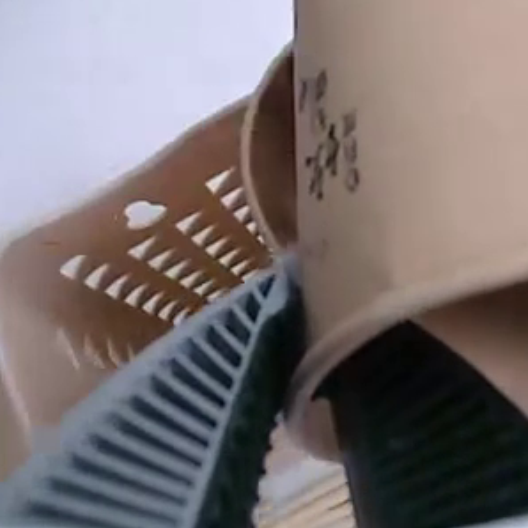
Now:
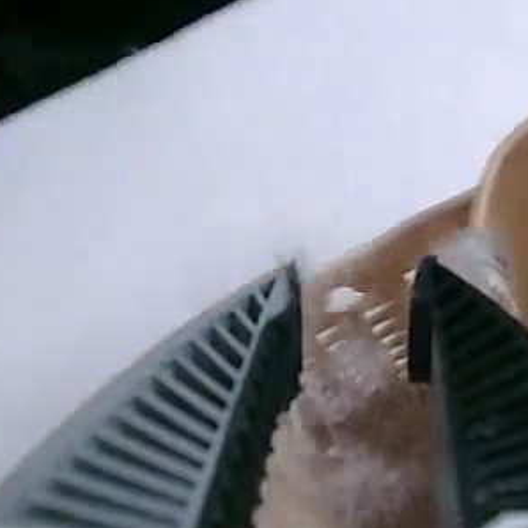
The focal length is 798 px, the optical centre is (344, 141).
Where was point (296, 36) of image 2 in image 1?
out of view
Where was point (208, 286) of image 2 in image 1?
hidden
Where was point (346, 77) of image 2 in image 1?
out of view
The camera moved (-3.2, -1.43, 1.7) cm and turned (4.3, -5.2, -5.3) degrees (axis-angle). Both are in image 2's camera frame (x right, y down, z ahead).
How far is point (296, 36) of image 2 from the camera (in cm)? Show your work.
Same point in image 1: out of view, so can't triangulate
Depth by eye ≈ 42.5 cm
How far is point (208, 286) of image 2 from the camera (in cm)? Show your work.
Same point in image 1: hidden, so can't triangulate
Depth by eye ≈ 37.2 cm
